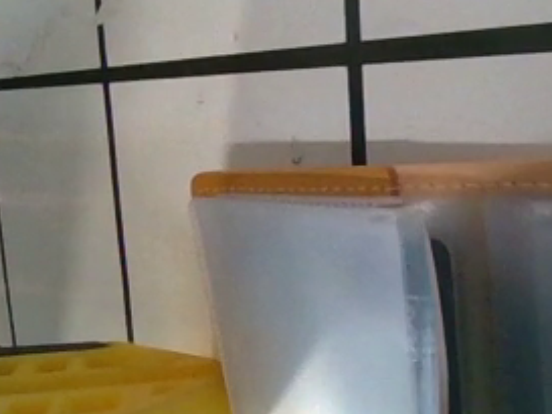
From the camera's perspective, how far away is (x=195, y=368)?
0.177 metres

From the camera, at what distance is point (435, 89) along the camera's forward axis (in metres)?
0.124

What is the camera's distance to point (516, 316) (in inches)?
4.23

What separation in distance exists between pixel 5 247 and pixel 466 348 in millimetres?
226

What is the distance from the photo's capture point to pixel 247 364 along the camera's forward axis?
0.526 ft

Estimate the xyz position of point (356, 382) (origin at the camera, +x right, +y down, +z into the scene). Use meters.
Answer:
(0.014, 0.030, 0.133)

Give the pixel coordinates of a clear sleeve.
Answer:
(322,334)

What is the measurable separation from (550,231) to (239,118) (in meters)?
0.085

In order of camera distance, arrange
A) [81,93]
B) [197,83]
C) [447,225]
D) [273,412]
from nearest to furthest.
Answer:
[447,225] < [273,412] < [197,83] < [81,93]

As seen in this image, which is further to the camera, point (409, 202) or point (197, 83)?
point (197, 83)

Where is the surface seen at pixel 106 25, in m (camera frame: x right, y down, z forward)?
(-0.042, -0.046, 0.215)

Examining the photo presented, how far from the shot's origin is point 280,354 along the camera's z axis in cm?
15.0

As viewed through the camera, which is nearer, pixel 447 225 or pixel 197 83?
pixel 447 225

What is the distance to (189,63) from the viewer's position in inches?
7.25

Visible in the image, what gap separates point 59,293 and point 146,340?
0.189 ft

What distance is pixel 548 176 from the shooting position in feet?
0.352

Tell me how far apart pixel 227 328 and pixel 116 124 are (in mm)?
78

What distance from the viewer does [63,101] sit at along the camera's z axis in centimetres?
24.5
